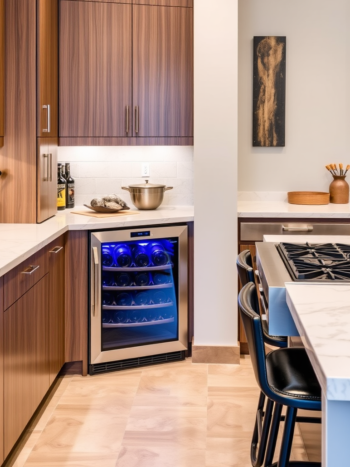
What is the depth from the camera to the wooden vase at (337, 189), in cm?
384.0
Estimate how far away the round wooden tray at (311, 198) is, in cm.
376.8
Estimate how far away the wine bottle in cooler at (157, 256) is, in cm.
347.5
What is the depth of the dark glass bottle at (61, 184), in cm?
372.1
